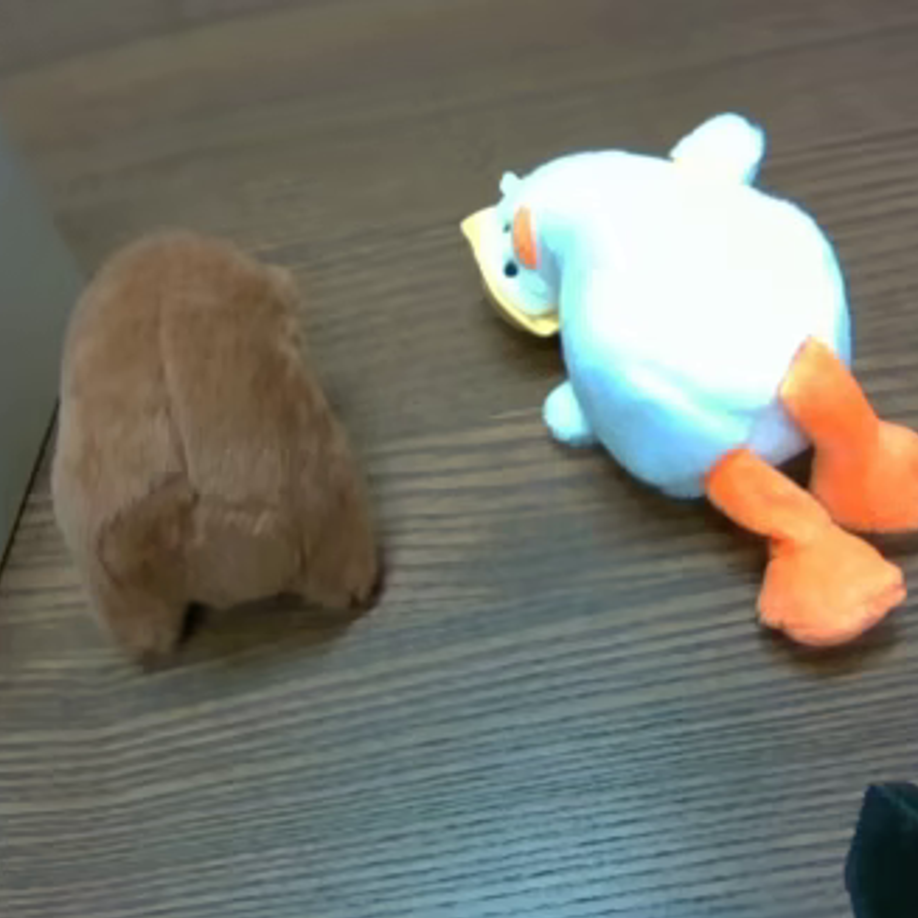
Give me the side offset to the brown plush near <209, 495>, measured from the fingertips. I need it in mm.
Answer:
46 to the left
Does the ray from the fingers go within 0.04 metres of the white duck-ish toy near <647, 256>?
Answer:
No
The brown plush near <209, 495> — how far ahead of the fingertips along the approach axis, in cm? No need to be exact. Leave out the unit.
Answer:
12
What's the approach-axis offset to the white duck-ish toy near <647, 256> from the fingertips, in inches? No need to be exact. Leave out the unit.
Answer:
7
